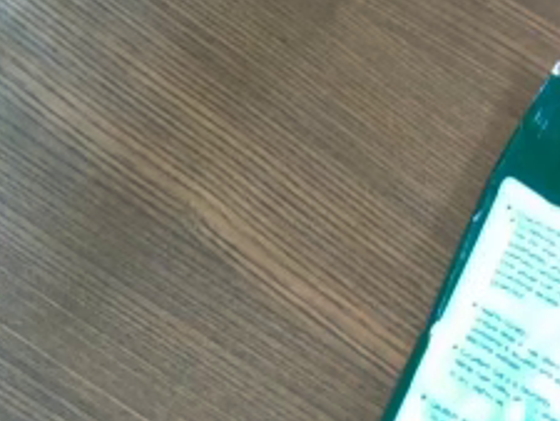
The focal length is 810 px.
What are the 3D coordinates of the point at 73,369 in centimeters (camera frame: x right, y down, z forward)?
(-6.6, 5.1, 25.8)

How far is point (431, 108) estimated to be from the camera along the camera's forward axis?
0.292 meters

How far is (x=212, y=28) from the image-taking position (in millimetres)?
279

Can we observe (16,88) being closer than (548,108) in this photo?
Yes

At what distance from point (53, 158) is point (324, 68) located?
0.099m

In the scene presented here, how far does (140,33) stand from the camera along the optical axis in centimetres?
27.4

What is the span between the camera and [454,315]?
0.895 ft

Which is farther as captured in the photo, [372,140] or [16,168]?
[372,140]

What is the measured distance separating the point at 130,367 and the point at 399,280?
0.094 metres

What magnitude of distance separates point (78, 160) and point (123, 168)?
0.050ft

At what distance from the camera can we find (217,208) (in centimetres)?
27.3

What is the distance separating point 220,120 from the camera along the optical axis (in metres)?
0.276

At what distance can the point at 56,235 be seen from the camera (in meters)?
0.261

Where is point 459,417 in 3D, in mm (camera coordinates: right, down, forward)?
(54, 63, 268)

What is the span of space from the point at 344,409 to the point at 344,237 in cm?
5.5

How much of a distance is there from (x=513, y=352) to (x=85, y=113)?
158mm

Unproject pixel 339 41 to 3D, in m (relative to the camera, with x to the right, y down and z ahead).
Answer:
(0.020, -0.060, 0.288)

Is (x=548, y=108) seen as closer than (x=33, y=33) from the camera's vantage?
No

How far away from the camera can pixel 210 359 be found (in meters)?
0.267

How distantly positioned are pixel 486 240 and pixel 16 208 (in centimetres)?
15.5

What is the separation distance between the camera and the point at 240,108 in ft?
0.912
